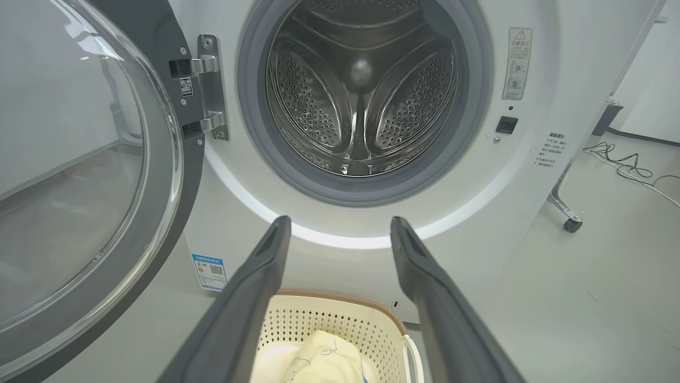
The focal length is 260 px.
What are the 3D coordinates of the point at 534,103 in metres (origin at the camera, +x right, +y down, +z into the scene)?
(0.237, -0.098, 0.304)

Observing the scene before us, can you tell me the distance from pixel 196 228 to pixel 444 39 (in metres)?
0.472

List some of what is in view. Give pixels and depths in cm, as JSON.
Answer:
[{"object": "metal hinge", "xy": [213, 88], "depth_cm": 33.3}]

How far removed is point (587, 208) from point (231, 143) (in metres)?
1.422

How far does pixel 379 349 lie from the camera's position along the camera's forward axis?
0.456 m

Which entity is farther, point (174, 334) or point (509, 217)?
point (174, 334)

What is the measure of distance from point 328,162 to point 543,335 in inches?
24.75

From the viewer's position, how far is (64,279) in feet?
0.719

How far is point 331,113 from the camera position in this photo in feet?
1.208

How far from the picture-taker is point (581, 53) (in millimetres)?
261

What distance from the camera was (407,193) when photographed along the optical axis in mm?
394

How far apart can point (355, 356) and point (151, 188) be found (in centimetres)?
39.4

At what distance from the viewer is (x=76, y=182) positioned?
0.691 feet

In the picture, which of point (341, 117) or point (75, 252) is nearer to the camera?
point (75, 252)

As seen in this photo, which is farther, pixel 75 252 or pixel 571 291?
pixel 571 291

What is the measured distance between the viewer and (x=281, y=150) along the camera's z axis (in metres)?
0.385

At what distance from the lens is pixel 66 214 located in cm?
21.2

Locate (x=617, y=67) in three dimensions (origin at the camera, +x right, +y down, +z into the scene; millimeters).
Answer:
(304, -128, 263)
